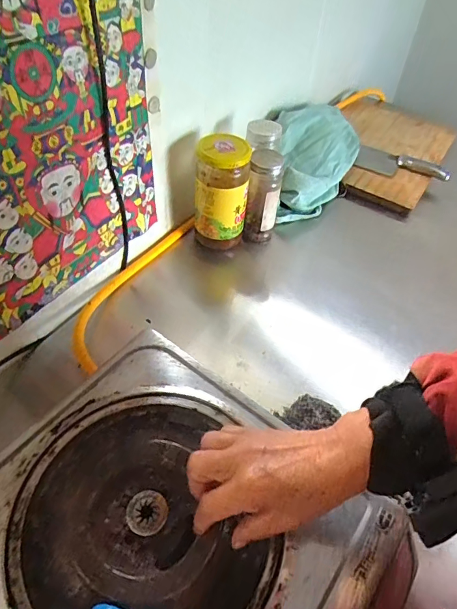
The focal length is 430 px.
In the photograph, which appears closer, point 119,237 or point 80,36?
point 80,36

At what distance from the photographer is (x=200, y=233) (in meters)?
0.718

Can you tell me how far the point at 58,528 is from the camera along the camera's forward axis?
353 mm

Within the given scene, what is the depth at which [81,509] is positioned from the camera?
0.365 m

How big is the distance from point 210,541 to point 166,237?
1.660 feet

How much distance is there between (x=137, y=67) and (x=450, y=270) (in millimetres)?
1099

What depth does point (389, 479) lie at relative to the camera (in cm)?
30.6

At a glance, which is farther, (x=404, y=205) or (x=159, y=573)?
(x=404, y=205)

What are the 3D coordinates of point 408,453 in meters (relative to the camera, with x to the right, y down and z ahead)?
(0.126, 0.105, 0.299)

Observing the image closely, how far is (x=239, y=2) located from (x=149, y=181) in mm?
733

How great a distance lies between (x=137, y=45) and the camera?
51.1 centimetres

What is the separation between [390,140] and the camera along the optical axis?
1056 mm

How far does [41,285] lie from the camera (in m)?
0.552

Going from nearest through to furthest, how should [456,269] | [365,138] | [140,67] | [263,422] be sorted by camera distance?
[263,422] → [140,67] → [365,138] → [456,269]

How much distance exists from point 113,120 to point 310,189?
410mm

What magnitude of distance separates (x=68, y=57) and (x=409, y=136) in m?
0.884

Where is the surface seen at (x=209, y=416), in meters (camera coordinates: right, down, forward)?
(-0.019, 0.113, 0.429)

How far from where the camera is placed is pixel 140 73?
1.727ft

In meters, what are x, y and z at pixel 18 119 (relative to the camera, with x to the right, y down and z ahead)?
(-0.208, -0.184, 0.423)

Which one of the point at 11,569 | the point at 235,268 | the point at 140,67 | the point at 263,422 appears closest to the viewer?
the point at 11,569

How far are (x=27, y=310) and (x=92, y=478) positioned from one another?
0.846 feet

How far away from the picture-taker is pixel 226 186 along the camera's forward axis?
2.146 ft

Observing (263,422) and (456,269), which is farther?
(456,269)
